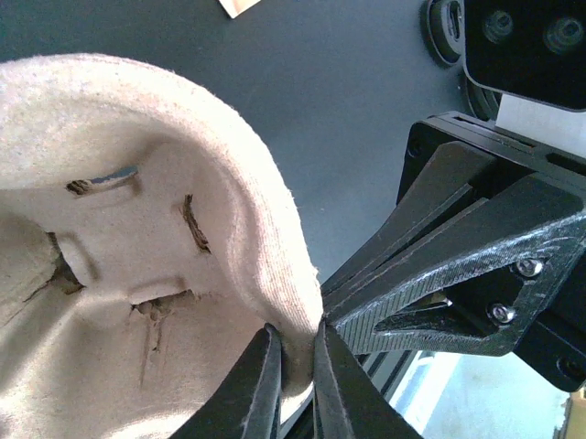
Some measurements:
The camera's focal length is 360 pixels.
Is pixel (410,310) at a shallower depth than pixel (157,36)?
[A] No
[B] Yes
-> [B] Yes
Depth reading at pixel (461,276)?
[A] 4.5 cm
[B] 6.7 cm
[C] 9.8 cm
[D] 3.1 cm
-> [C] 9.8 cm
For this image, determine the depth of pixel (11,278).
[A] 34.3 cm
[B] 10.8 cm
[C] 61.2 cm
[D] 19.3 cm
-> [B] 10.8 cm
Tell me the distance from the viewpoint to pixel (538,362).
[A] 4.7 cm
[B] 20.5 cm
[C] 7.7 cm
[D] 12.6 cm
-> [D] 12.6 cm
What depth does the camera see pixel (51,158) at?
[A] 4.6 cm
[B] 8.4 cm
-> [B] 8.4 cm
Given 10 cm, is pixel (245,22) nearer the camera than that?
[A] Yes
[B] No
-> [B] No
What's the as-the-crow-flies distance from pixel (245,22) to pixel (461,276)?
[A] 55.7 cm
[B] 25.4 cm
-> [B] 25.4 cm
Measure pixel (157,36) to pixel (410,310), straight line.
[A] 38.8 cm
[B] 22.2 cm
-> [B] 22.2 cm
